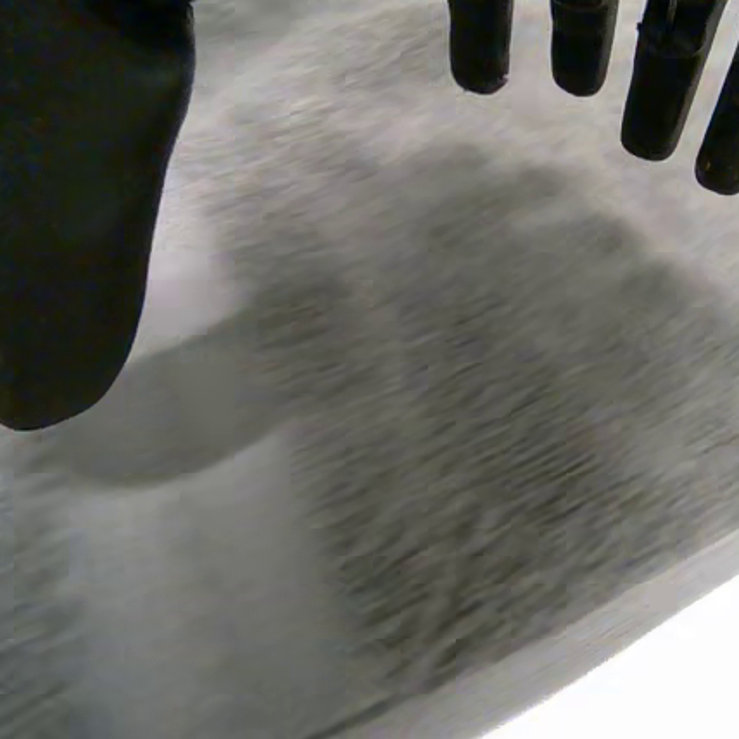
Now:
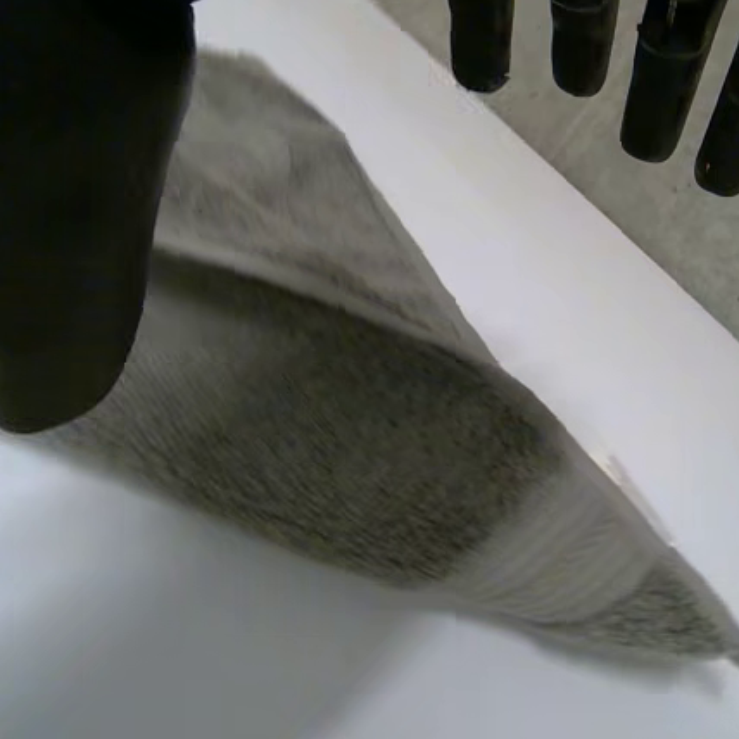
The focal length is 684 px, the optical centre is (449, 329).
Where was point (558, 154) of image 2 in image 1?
out of view
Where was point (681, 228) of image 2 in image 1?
out of view
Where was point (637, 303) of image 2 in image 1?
out of view
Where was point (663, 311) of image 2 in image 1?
out of view
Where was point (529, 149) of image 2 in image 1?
out of view
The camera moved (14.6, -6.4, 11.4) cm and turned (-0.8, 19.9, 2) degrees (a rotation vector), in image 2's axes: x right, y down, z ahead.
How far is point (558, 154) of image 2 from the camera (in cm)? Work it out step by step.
Match in image 1: out of view, so can't triangulate
Depth: about 61.7 cm
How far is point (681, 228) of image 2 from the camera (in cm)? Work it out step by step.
Match in image 1: out of view, so can't triangulate
Depth: about 56.9 cm
